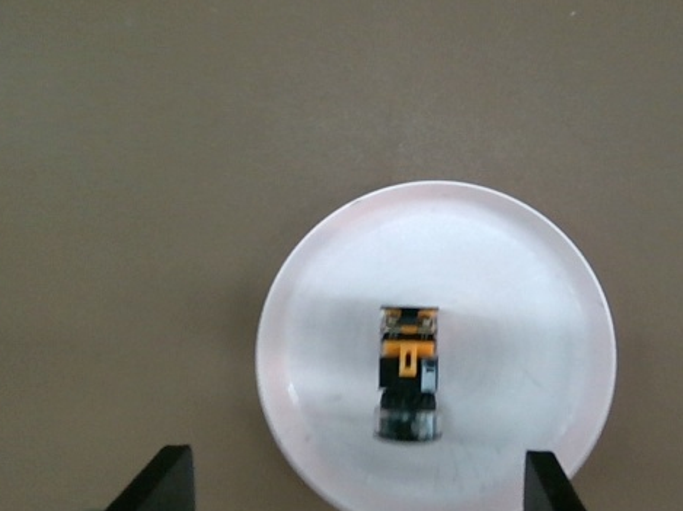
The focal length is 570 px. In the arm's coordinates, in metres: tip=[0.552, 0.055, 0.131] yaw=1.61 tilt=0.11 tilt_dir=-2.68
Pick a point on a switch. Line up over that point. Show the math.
Switch: at (409, 374)
Going straight down, the gripper lands at: (388, 375)
Error right in the image: about 0.010 m
Error up in the image: about 0.001 m
Image right, in the arm's axes = (cos(yaw), sin(yaw)) = (cos(1.61), sin(1.61)) = (-0.039, 0.999)
Image up, in the arm's axes = (-sin(yaw), cos(yaw)) = (-0.999, -0.039)
Move = error right * image right + error up * image up = 0.010 * (-0.039, 0.999) + 0.001 * (-0.999, -0.039) = (-0.001, 0.010) m
Target = tip + move = (0.552, 0.055) + (-0.001, 0.010) = (0.551, 0.065) m
Distance to move = sqrt((-0.001)^2 + 0.010^2) = 0.010 m
Lined up before moving (within 0.02 m)? 0.010 < 0.02, so yes
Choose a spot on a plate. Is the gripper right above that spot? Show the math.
Plate: at (514, 284)
Going straight down, the gripper lands at: (388, 375)
Error right in the image: about 0.066 m
Error up in the image: about 0.042 m
Image right, in the arm's axes = (cos(yaw), sin(yaw)) = (cos(1.61), sin(1.61)) = (-0.039, 0.999)
Image up, in the arm's axes = (-sin(yaw), cos(yaw)) = (-0.999, -0.039)
Move = error right * image right + error up * image up = 0.066 * (-0.039, 0.999) + 0.042 * (-0.999, -0.039) = (-0.045, 0.064) m
Target = tip + move = (0.552, 0.055) + (-0.045, 0.064) = (0.507, 0.119) m
Distance to move = sqrt((-0.045)^2 + 0.064^2) = 0.078 m
Lined up (within 0.02 m)? 0.078 >= 0.02, so no
